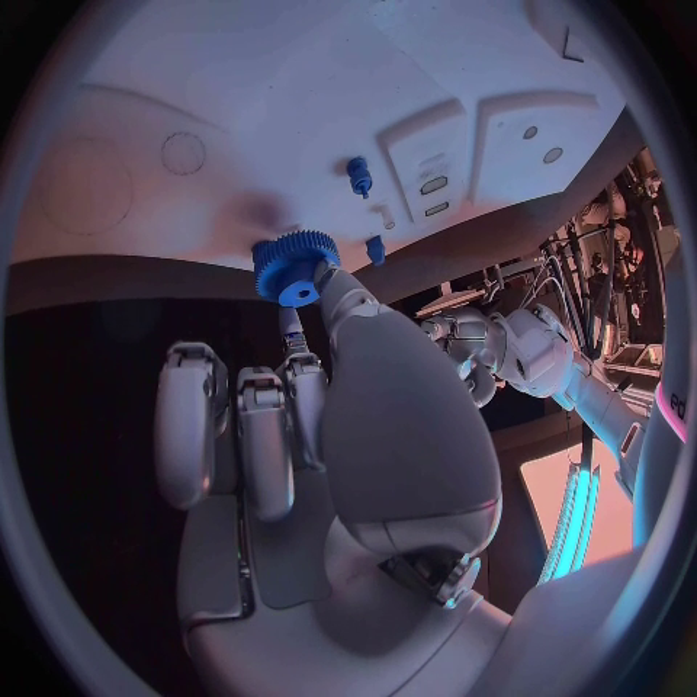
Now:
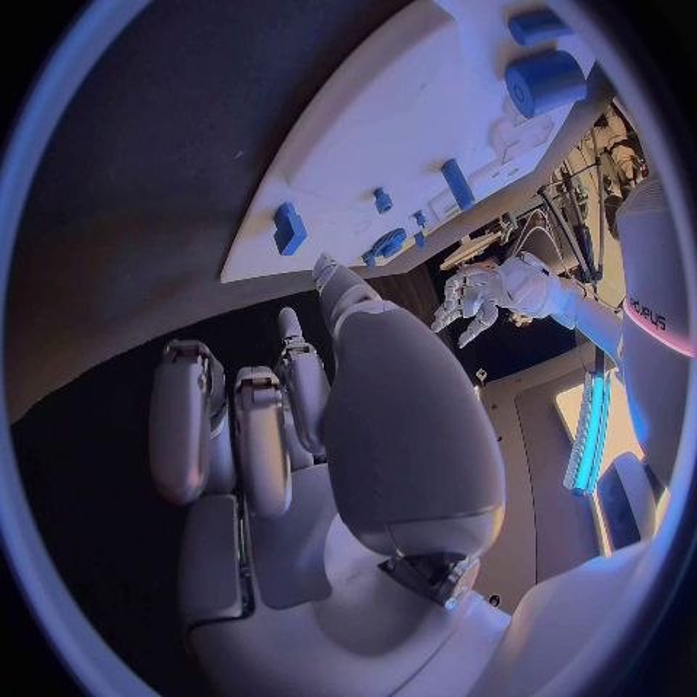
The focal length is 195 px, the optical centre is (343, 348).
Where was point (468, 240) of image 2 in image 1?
[448, 290]
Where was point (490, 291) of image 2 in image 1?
[487, 351]
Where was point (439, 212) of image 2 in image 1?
[418, 180]
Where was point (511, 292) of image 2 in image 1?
[524, 365]
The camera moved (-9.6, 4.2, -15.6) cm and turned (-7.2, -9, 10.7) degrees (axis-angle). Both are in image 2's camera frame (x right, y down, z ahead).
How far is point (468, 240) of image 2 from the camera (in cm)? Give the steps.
In image 1: (448, 290)
Lens distortion: too large to triangulate
Depth ≈ 140.2 cm
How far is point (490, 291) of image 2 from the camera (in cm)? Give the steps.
In image 1: (487, 351)
Lens distortion: too large to triangulate
Depth ≈ 31.2 cm
